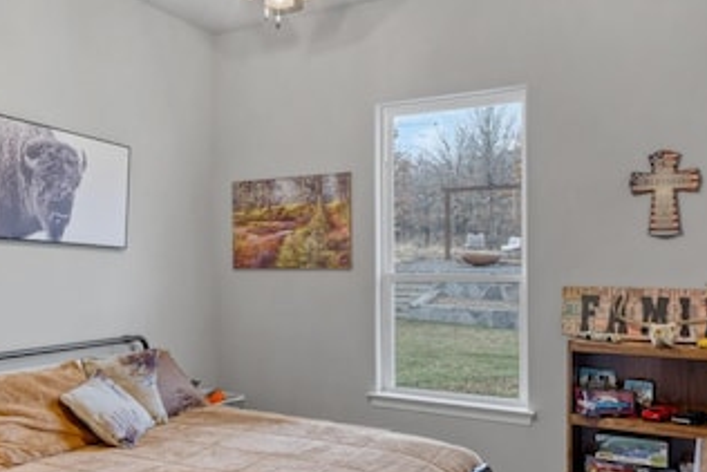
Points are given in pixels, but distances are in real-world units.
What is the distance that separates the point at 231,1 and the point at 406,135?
1.36 meters

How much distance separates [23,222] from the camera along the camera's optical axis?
3428mm

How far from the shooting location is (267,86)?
15.4 ft

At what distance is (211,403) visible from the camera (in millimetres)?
3984

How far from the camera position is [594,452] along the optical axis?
3.64 meters

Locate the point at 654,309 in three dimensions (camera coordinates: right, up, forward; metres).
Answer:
(1.44, -0.36, 3.63)

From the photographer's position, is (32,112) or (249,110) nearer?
(32,112)

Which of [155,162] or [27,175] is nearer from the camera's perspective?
[27,175]

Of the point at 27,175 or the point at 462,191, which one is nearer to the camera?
the point at 27,175

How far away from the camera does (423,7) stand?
4.23 meters

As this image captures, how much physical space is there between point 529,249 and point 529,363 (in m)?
0.61

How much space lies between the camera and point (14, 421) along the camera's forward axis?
2838mm

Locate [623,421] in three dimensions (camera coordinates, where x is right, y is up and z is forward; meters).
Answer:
(1.25, -0.88, 3.50)

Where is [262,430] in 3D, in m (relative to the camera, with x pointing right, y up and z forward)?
(-0.44, -0.93, 3.35)

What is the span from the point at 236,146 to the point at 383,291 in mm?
1433

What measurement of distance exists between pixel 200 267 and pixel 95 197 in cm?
104

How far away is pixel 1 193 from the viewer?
331cm

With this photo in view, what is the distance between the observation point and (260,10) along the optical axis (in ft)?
14.7

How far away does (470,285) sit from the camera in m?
4.17

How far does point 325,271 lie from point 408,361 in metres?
0.75

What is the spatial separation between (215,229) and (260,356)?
3.05 feet
